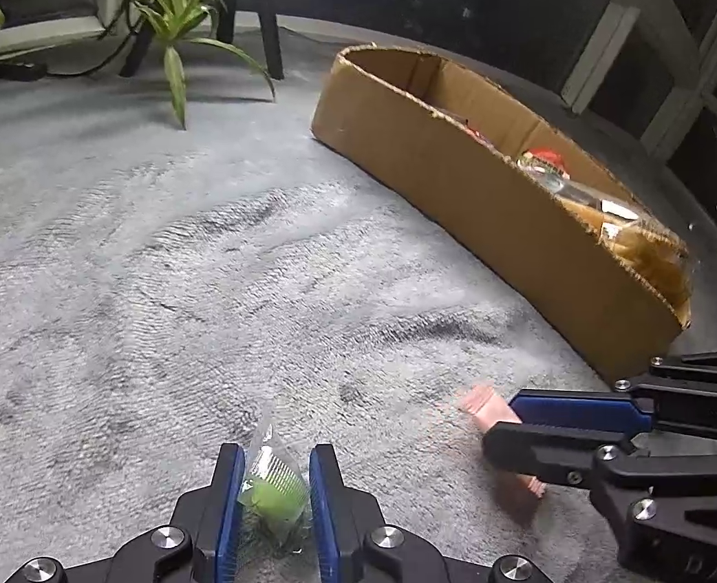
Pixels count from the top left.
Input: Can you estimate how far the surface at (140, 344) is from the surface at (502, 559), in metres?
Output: About 0.132 m.
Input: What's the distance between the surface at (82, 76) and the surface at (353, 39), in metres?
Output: About 0.354 m.
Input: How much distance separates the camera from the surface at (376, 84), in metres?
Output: About 0.219 m.
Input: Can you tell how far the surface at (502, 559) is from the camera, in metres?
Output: About 0.069 m.
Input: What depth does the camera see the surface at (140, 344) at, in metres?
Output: About 0.135 m.
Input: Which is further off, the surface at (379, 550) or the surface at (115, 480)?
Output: The surface at (115, 480).
